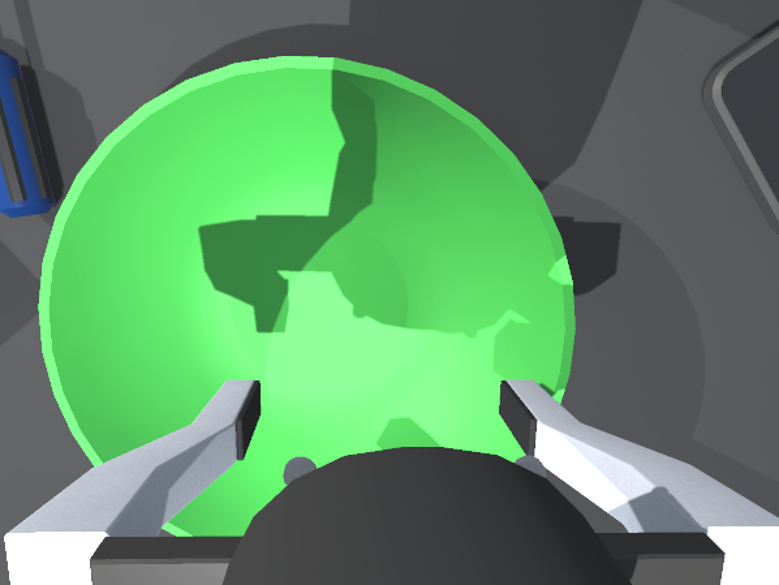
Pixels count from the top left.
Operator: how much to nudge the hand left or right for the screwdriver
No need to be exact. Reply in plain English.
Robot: It's 0.12 metres to the left.
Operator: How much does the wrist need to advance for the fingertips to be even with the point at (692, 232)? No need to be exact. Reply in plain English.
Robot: 0.04 metres ahead.
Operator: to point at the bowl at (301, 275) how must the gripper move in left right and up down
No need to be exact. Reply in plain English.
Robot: 0.03 metres to the left and 0.03 metres up should do it.
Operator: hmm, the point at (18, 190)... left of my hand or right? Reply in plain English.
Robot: Easy: left.
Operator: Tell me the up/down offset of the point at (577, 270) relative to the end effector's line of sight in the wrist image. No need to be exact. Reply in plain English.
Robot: 0.03 metres up in the tool frame.
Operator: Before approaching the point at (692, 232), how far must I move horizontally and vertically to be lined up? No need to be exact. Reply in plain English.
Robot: You'd go 0.12 metres to the right and 0.05 metres up.
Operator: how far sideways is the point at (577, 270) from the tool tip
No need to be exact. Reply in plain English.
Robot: 0.08 metres to the right, approximately.
